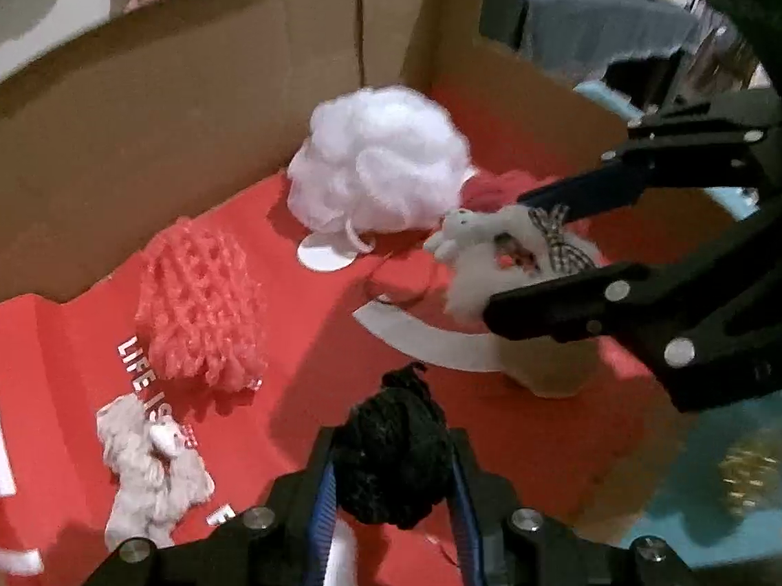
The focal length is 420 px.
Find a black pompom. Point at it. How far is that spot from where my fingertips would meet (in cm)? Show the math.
Where the fingertips would meet: pixel (390, 443), depth ≈ 13.1 cm
Black pompom: pixel (392, 451), depth ≈ 10.2 cm
Forward = object depth - fingertip depth = 10.2 - 13.1 = -2.9 cm
Right of the fingertips ≈ 0.0 cm
Down from the fingertips ≈ -0.6 cm
Total distance = sqrt(forward^2 + right^2 + down^2) = sqrt((-2.9)^2 + 0.0^2 + (-0.6)^2) = 3.0 cm
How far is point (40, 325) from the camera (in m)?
0.168
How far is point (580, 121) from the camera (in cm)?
20.9
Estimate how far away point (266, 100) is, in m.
0.207
